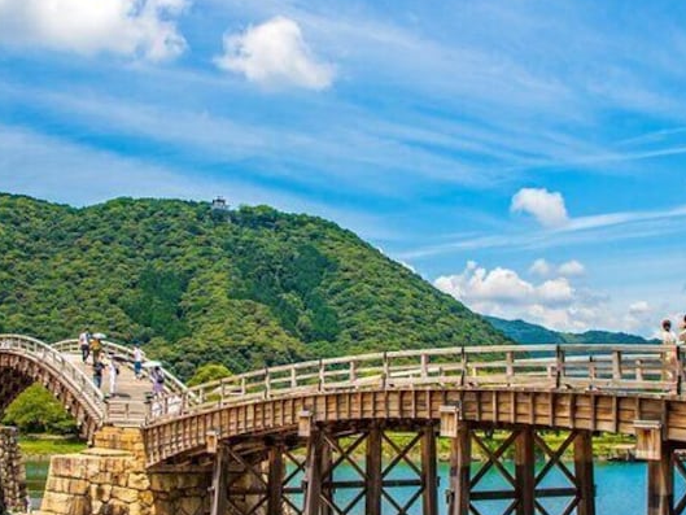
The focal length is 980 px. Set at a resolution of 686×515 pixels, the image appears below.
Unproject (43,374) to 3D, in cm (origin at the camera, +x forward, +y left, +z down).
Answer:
(3937, 1211, 473)

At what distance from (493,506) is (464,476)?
1652 inches

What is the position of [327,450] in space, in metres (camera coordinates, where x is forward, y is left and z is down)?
(25.31, 0.41, 5.00)

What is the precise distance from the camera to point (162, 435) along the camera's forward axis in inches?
1148

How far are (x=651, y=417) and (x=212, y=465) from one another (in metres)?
17.7

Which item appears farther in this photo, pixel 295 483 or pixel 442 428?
pixel 295 483

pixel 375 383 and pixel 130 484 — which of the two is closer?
pixel 375 383

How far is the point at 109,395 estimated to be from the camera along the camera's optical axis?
3337 cm

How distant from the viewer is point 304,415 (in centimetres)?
2350

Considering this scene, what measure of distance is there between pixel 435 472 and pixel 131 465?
11.3m

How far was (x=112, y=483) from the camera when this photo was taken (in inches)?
1146

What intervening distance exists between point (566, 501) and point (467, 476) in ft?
145

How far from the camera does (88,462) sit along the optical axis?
29292mm

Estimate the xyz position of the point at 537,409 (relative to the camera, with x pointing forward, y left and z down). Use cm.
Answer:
(1781, -353, 276)

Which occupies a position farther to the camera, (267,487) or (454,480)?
(267,487)

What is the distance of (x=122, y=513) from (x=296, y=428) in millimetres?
7275

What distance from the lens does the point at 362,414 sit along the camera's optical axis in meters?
22.3

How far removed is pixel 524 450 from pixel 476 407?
1.29 meters

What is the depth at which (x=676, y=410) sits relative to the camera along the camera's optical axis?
15.0 metres

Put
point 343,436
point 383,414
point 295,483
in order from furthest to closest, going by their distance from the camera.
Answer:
point 295,483 → point 343,436 → point 383,414

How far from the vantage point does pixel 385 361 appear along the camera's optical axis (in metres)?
22.0

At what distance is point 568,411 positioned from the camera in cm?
1718

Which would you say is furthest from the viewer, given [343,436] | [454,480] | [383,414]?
[343,436]
